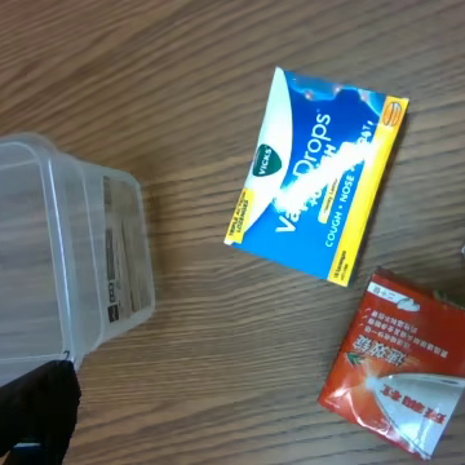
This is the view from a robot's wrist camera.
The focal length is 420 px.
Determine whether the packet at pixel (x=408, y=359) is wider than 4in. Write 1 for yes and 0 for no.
0
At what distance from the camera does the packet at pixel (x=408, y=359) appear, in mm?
~235mm
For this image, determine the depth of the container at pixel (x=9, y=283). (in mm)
~350mm
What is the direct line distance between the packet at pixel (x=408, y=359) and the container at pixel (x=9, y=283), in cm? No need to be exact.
~32cm
